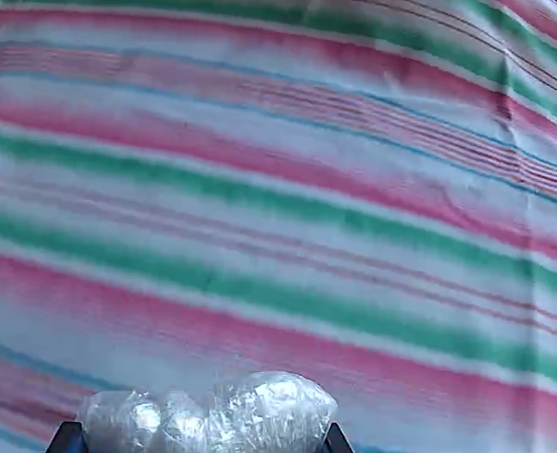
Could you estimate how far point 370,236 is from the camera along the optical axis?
0.691 ft

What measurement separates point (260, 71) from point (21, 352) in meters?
0.188

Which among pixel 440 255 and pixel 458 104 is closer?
pixel 440 255

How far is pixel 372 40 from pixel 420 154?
0.082 m

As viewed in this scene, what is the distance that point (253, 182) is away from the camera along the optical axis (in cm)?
21.7

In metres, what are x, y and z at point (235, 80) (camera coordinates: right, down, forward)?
(-0.021, -0.080, 0.252)

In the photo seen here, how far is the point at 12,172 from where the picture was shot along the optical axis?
0.201 metres

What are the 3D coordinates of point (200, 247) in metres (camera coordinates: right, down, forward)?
(-0.032, 0.008, 0.195)

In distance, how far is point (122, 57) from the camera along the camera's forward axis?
0.253 m

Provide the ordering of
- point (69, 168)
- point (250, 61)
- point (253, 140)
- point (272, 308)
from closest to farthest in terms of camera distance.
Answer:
point (272, 308)
point (69, 168)
point (253, 140)
point (250, 61)

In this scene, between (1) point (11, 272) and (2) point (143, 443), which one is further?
(1) point (11, 272)

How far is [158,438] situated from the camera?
92 mm

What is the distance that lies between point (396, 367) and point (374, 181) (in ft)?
0.293

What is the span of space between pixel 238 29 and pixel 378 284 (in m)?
0.174

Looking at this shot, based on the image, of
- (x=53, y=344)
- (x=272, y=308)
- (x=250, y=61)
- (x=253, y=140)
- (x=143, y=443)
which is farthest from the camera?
(x=250, y=61)

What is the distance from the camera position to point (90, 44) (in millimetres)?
259

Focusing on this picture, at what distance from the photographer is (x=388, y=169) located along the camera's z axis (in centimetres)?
23.3

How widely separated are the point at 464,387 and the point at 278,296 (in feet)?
0.284

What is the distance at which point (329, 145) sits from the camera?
236 mm

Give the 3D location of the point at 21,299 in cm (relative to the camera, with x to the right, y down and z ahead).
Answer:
(-10.1, 2.7, 16.9)

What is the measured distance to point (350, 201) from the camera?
219mm

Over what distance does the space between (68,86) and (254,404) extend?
209 millimetres
